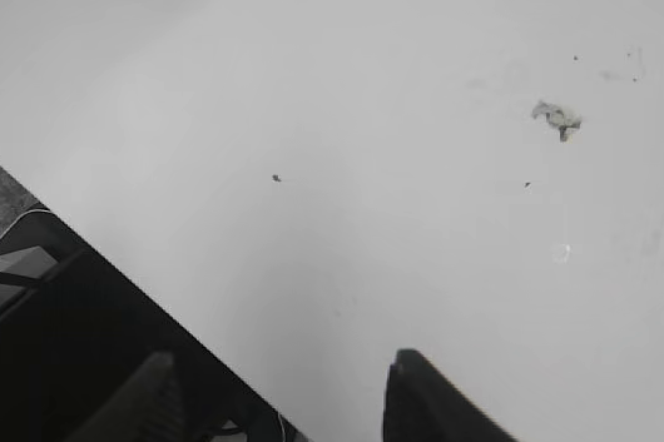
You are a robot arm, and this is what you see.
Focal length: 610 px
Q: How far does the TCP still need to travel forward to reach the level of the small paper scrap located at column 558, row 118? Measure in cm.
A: 20.0 cm
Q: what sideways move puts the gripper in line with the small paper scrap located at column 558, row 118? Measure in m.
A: Right: 0.142 m
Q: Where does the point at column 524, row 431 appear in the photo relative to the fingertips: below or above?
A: Below
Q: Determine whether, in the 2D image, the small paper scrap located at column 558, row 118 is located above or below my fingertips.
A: Above
